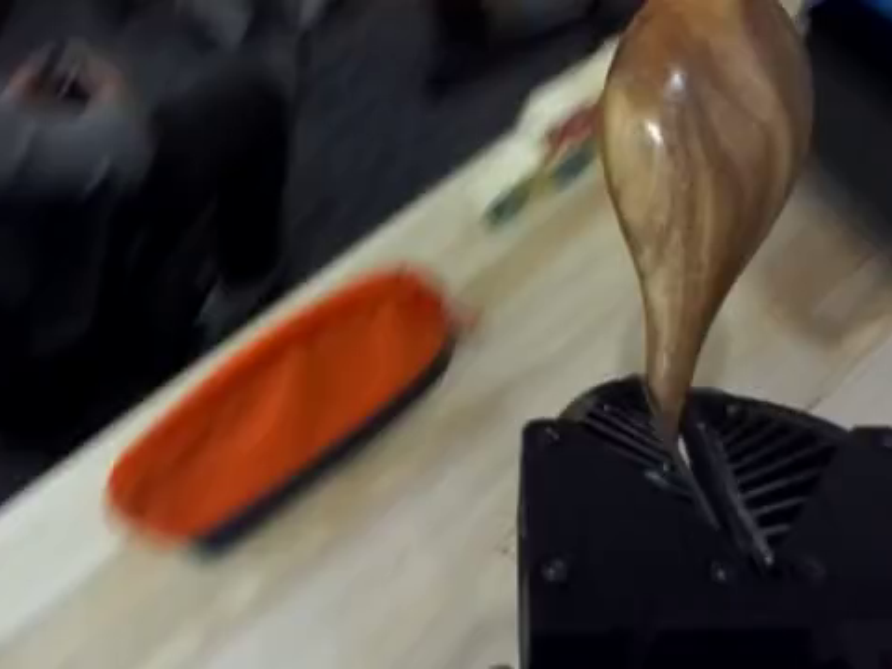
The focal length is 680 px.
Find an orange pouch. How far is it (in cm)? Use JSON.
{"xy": [311, 389], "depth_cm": 41.9}
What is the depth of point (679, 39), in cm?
18.0
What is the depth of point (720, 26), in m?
0.181
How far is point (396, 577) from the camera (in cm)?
42.3
